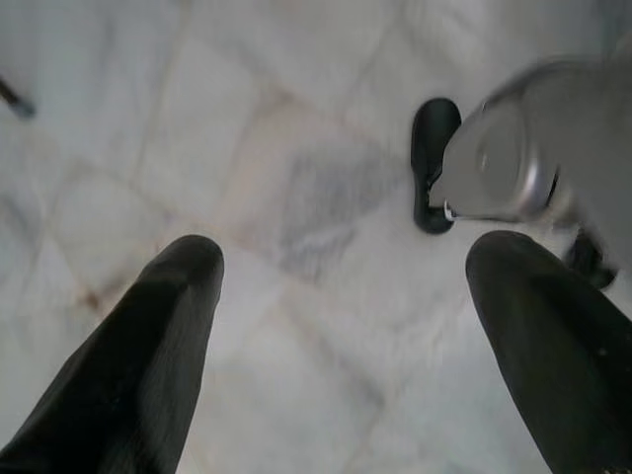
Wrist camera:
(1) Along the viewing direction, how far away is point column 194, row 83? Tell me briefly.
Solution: Point column 194, row 83 sits 23.0 inches from the camera.
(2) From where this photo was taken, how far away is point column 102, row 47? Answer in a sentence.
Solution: As far as I can tell, point column 102, row 47 is 22.9 inches from the camera.
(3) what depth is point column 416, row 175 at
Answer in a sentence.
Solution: Relative to the camera, point column 416, row 175 sits at a depth of 22.4 inches.
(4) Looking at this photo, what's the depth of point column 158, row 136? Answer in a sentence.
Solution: Relative to the camera, point column 158, row 136 sits at a depth of 23.9 inches.
